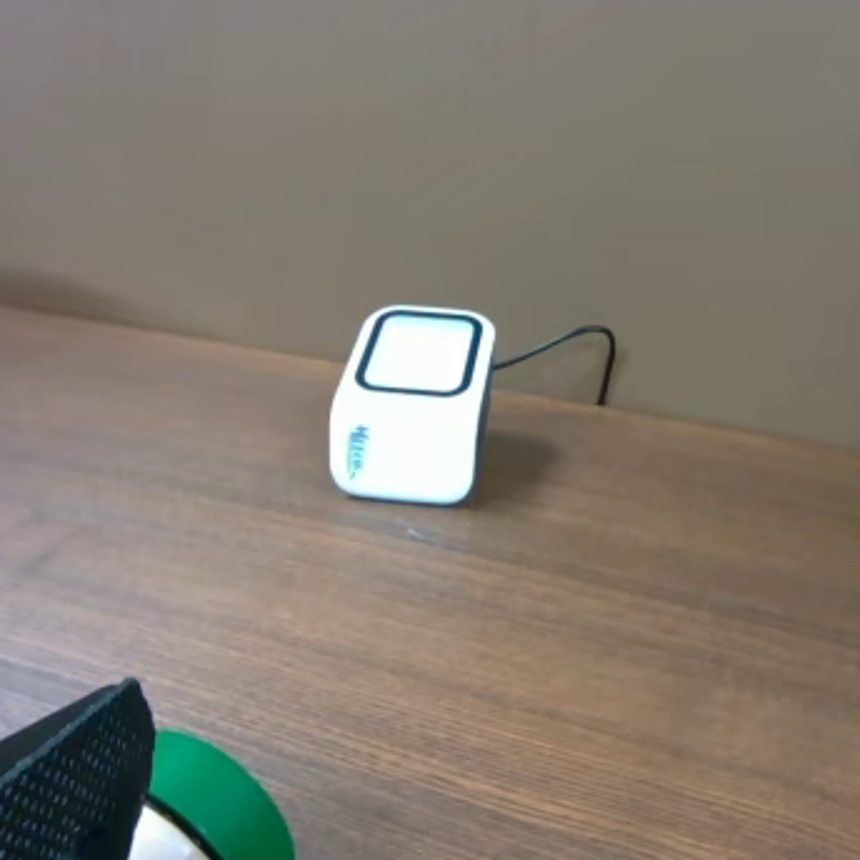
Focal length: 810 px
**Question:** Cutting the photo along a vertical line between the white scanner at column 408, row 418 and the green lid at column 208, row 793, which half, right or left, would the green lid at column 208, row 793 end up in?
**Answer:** left

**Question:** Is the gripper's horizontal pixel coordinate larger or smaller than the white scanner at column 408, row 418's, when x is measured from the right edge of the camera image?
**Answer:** smaller

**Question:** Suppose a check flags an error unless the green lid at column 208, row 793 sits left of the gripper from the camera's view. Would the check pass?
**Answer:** yes

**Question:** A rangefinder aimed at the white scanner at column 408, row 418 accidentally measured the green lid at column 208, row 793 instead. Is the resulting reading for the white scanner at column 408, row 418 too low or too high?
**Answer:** too low

